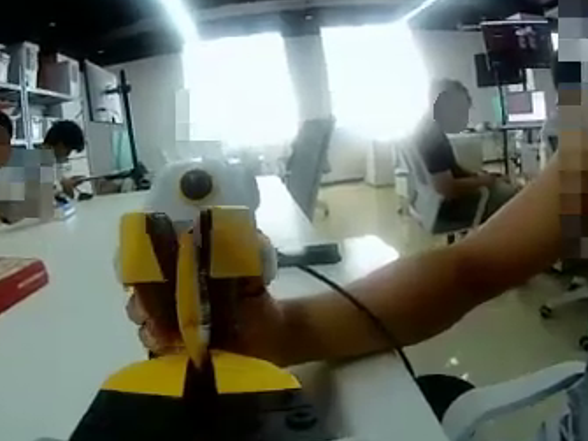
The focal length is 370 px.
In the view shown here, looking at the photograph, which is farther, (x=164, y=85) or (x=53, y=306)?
(x=164, y=85)

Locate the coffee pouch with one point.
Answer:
(192, 283)

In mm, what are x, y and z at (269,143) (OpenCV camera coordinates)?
(-312, -1005, 4768)

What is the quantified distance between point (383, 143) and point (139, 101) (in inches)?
134.60

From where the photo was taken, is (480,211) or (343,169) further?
(343,169)

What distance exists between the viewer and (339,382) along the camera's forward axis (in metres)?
0.31

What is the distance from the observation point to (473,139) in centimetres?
370.4

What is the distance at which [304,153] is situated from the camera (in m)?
1.27

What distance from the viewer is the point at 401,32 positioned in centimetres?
480.9

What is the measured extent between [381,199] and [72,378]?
4.34 m

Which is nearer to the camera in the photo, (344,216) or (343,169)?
(344,216)

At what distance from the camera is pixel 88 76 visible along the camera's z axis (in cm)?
169.8

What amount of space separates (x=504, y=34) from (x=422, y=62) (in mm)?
2910

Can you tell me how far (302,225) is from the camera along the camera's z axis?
85.9cm

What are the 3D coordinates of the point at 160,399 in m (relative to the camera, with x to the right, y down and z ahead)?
(-0.030, 0.045, 0.079)

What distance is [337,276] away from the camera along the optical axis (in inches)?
21.69

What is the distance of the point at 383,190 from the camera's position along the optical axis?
4885 mm

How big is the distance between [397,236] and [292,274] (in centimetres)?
265.2
